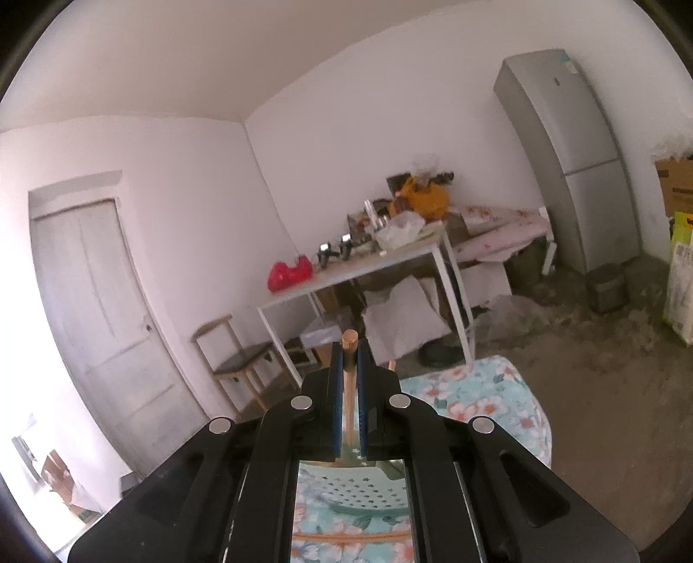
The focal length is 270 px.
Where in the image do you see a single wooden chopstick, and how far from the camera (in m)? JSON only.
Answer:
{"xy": [349, 347], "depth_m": 0.111}

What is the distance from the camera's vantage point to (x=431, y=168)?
191.6cm

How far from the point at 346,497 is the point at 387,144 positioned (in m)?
2.38

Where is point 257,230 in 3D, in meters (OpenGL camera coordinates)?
(-0.959, 0.536, -2.467)

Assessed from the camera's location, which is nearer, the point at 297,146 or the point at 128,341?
the point at 128,341

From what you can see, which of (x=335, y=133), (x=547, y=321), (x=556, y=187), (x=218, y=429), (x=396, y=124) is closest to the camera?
(x=218, y=429)

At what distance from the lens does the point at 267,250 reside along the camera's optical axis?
98.80 inches

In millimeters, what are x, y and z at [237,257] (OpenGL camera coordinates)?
(-1034, 239, -2182)

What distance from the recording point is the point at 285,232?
279.8 centimetres

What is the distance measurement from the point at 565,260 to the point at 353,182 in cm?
197.0

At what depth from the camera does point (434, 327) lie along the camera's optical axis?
5.478 ft

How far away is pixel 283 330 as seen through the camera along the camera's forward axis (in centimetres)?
235.1

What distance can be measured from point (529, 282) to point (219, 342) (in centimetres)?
239.9

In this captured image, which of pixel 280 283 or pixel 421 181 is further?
pixel 421 181

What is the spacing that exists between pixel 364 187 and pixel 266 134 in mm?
1347

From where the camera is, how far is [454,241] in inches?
78.81

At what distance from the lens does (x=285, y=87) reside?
2.26 metres

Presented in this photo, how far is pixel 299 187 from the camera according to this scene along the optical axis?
254.2cm
